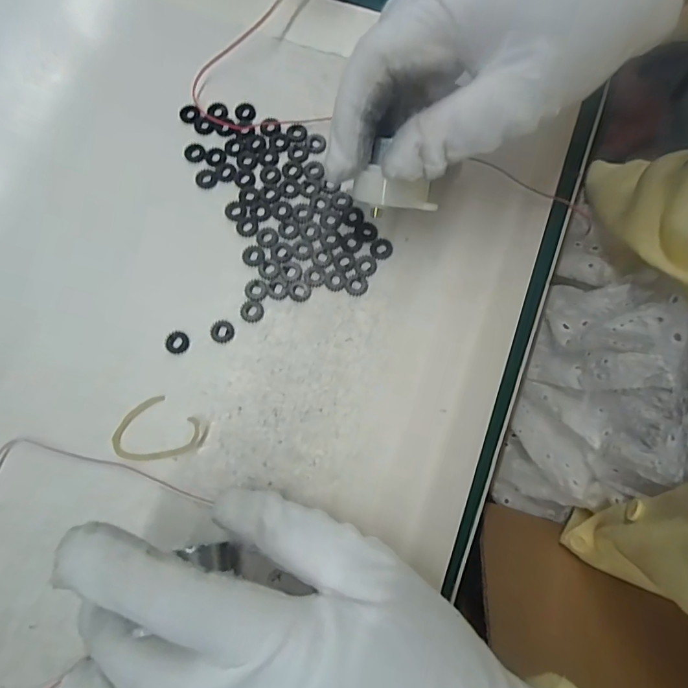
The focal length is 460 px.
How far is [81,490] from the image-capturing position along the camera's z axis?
7.72 inches

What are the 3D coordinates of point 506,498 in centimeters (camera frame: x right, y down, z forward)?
(12.4, 11.8, 35.0)

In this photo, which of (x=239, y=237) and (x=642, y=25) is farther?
(x=239, y=237)

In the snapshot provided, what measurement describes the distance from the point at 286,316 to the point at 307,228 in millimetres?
45

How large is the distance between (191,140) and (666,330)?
267 mm

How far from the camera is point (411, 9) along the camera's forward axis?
0.160 meters

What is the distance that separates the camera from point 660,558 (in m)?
0.231

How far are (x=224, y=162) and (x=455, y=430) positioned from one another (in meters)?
0.173

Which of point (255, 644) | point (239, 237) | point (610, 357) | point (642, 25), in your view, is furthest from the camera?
point (610, 357)

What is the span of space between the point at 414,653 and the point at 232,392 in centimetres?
12.1

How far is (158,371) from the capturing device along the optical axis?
0.683 feet

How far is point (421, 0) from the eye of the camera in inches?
6.23

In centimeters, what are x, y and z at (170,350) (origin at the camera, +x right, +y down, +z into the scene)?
(-7.9, 0.3, 21.0)

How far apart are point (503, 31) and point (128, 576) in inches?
8.58

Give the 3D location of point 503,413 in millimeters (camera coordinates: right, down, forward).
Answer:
(72, 32, 209)

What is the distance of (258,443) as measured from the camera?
202 mm

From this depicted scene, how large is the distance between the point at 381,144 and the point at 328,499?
0.482ft

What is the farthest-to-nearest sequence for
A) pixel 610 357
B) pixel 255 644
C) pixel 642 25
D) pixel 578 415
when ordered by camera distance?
pixel 578 415, pixel 610 357, pixel 642 25, pixel 255 644

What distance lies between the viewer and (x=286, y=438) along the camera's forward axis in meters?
0.201

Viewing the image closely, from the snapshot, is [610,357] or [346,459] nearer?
[346,459]

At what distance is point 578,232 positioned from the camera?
1.158ft

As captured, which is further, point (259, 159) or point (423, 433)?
point (259, 159)

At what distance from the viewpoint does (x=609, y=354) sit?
27.9 centimetres
